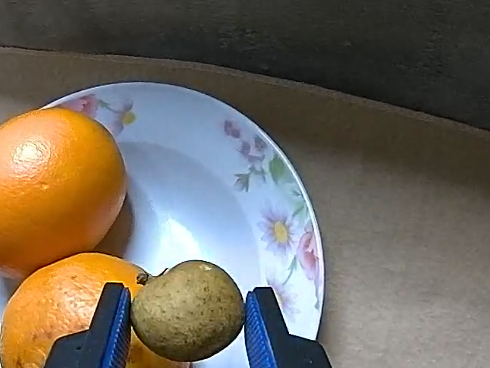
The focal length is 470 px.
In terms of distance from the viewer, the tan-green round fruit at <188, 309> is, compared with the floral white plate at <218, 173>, closer.
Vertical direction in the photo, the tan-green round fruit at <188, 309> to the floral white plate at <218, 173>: up.
